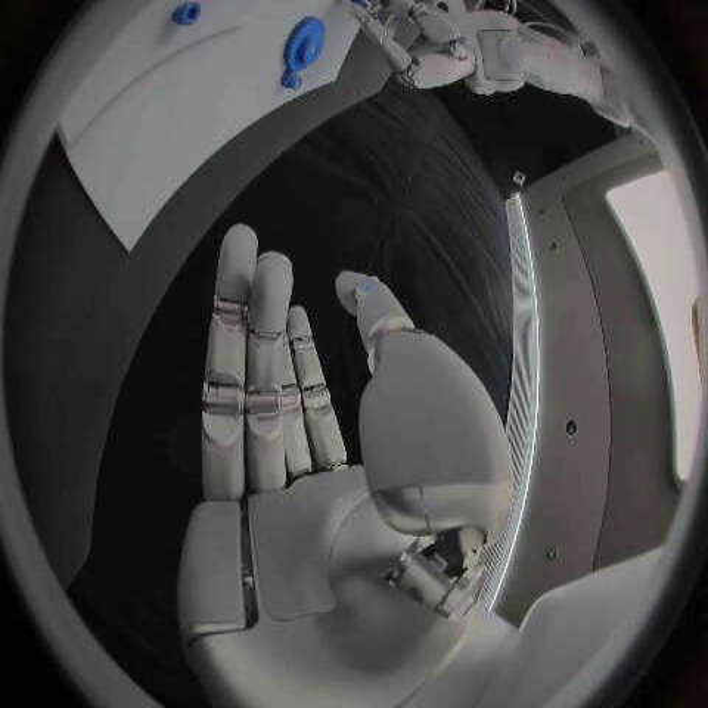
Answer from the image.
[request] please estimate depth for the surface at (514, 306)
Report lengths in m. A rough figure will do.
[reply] 1.83 meters
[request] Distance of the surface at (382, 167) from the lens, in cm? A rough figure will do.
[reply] 85 centimeters
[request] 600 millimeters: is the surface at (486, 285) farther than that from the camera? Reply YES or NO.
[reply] YES
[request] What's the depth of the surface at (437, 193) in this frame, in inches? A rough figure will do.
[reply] 44 inches
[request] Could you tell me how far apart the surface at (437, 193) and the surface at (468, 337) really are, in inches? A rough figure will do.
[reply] 32 inches
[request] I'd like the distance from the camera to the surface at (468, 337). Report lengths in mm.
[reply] 1141 millimeters
